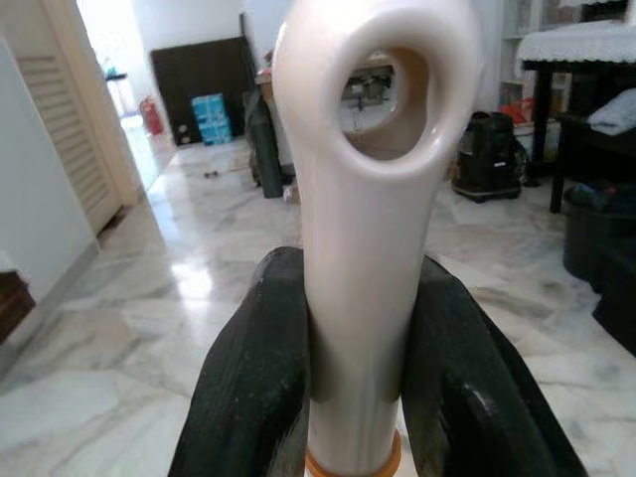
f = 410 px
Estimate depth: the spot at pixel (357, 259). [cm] approximately 6.3 centimetres
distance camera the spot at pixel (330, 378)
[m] approximately 0.074 metres
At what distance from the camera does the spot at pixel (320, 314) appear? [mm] approximately 69 millimetres
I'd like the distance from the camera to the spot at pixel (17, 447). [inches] approximately 39.4 inches
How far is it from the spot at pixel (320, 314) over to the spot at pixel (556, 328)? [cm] approximately 126.7 centimetres
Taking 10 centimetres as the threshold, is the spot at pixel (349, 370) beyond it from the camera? no
